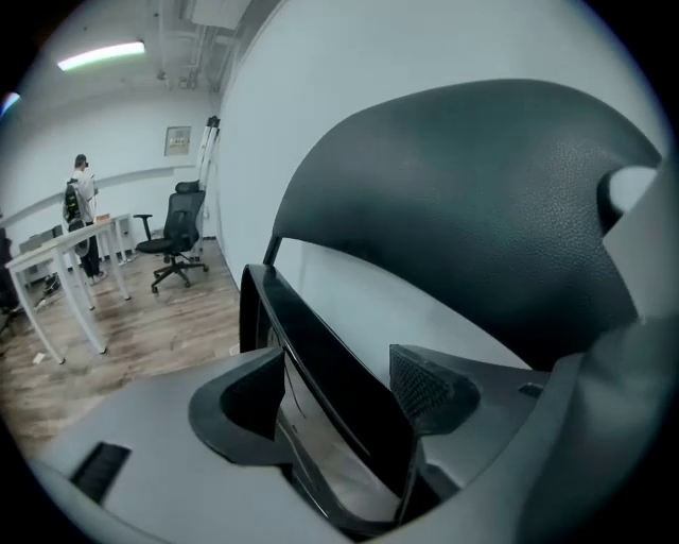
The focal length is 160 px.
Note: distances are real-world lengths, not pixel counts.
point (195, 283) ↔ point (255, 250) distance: 128.8 cm
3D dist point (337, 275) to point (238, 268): 114.7 cm
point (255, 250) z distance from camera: 70.7 cm
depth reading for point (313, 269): 39.4 cm
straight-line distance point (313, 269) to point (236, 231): 94.5 cm
